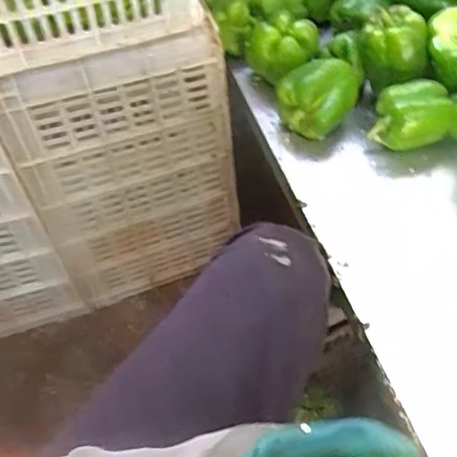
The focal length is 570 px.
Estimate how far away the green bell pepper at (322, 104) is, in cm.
71.8
